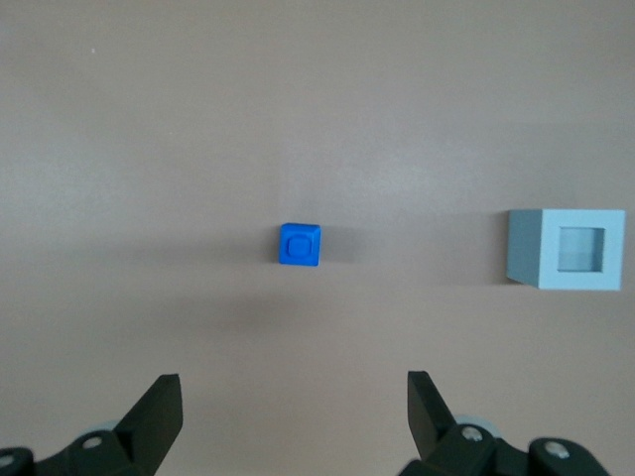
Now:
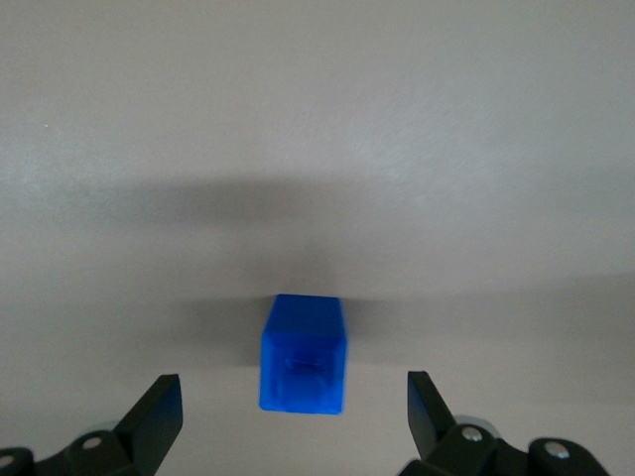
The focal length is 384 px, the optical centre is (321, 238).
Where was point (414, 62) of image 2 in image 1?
[356, 105]
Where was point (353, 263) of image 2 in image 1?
[326, 204]
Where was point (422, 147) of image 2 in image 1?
[361, 145]
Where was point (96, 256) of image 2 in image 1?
[192, 199]
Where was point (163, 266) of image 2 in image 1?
[227, 205]
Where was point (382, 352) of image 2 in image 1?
[341, 254]
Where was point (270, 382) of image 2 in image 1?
[284, 246]
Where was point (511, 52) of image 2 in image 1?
[403, 100]
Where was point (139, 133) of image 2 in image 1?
[219, 136]
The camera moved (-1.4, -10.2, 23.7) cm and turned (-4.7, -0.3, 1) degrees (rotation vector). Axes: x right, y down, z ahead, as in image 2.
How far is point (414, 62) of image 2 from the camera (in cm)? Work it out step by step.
In image 1: (356, 105)
Lens distortion: small
With the camera's turn undone = (356, 105) rotated by (4.7, 0.3, -1) degrees = (357, 68)
Shift in x = 357 - 414 = -57 px
Pixels from centre = 357 - 321 = 36 px
Depth = (focal length * move right - pixels from centre * move ahead) / shift = (384 * (-1.4) - 36 * 23.7) / (-57) = (-537.6 - 853.2) / (-57) = -1390.8 / (-57) = 24.4 cm
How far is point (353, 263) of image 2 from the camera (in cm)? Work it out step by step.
In image 1: (326, 204)
Lens distortion: small
With the camera's turn undone = (326, 204) rotated by (4.7, 0.3, -1) degrees = (327, 172)
Shift in y = 172 - 263 = -91 px
Pixels from centre = 172 - 238 = -66 px
Depth = (focal length * move down - pixels from centre * move ahead) / shift = (384 * (-10.2) - (-66) * 23.7) / (-91) = (-3916.8 - (-1564.2)) / (-91) = -2352.6 / (-91) = 25.9 cm
